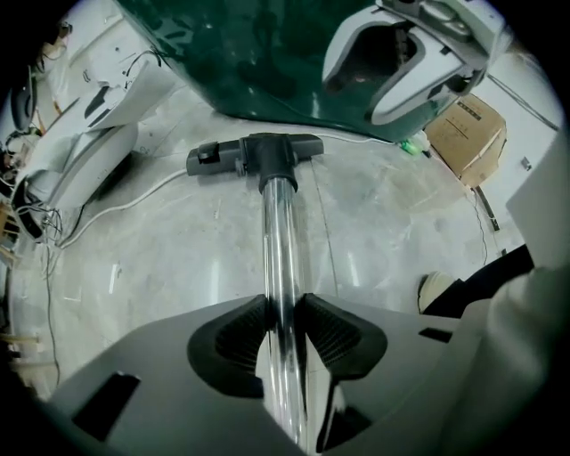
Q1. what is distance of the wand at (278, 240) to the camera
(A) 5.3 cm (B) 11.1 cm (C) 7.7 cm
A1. B

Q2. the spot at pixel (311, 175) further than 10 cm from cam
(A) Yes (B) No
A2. A

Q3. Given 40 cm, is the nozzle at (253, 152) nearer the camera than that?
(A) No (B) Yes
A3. B

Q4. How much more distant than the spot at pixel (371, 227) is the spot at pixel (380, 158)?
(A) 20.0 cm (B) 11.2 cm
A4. B

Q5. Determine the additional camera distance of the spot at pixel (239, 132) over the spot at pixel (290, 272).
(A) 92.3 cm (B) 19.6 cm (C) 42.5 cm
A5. B

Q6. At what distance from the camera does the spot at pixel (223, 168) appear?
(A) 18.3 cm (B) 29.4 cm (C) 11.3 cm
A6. A

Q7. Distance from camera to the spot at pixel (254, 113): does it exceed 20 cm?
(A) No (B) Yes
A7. B

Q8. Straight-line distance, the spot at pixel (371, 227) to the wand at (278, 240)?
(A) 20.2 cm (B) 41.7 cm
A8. A

